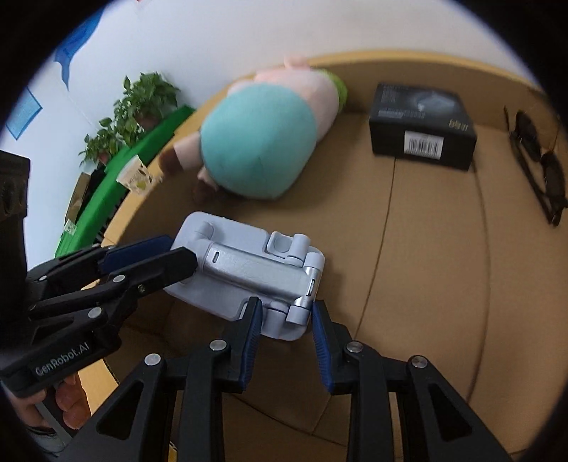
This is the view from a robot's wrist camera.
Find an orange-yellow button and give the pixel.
not found
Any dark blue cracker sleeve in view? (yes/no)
no
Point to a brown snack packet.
brown snack packet not found
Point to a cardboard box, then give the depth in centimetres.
[426, 248], 13cm
